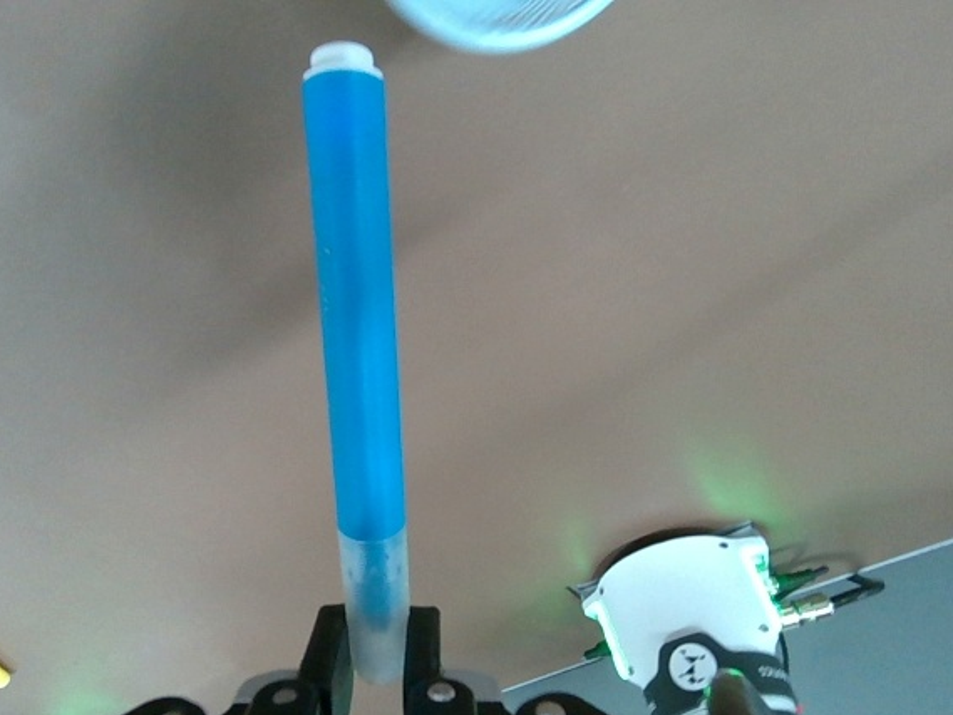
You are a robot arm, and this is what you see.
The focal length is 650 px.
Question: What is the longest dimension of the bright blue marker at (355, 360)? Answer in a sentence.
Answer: I'd say 134 millimetres.

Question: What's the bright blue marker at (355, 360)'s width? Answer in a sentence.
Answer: It measures about 14 millimetres.

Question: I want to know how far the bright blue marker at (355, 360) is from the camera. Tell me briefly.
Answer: Looks like 124 millimetres.

